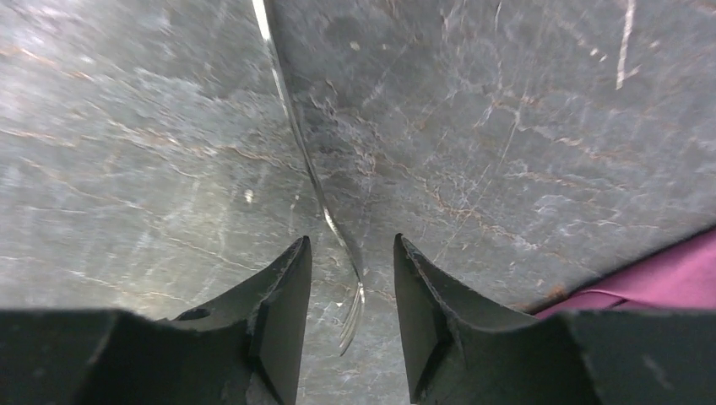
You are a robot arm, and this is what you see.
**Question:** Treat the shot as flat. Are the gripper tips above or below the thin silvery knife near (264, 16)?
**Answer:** below

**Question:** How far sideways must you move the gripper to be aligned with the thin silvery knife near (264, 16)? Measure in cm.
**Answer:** 3.0cm left

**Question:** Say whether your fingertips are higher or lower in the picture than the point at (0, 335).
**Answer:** higher

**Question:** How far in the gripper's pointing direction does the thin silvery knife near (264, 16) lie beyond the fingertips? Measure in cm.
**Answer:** 4.9cm

